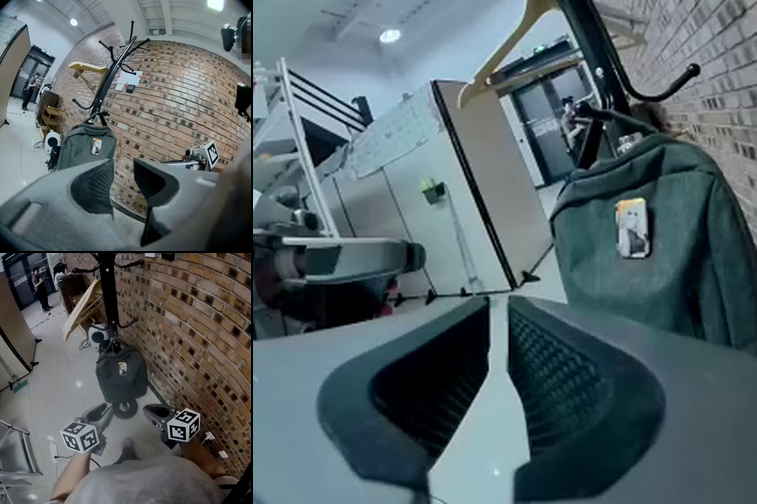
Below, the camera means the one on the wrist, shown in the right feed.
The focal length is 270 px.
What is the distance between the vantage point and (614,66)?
321 mm

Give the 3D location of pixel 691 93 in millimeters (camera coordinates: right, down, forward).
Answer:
(897, -680, 965)

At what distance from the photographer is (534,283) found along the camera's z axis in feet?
7.790

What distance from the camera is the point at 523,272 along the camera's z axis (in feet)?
8.168

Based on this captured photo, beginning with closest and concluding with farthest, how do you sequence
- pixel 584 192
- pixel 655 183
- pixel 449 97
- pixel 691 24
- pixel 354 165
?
pixel 655 183 → pixel 584 192 → pixel 691 24 → pixel 449 97 → pixel 354 165

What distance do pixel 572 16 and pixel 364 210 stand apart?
289.5 cm

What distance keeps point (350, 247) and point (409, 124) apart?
222.1cm

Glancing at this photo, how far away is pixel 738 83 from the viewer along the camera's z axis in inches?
21.35

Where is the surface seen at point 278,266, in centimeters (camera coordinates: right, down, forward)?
(-17.8, 2.3, 18.4)

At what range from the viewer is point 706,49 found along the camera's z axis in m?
0.612

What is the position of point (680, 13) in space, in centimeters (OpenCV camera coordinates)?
(67.2, -81.6, 62.4)

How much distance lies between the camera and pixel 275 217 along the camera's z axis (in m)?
0.204

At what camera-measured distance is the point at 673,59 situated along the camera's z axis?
96.1 cm

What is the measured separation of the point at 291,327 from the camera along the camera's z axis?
7.95 inches

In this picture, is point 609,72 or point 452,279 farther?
point 452,279

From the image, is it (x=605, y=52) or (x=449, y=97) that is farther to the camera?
(x=449, y=97)

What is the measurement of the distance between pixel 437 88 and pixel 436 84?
0.032 m

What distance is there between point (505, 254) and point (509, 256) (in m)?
0.057

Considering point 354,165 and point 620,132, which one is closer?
point 620,132

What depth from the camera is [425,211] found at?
7.784 ft

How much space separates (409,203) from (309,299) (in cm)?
235.6

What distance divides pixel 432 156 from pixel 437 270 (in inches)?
44.63

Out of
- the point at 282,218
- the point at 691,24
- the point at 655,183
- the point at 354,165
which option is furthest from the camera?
the point at 354,165
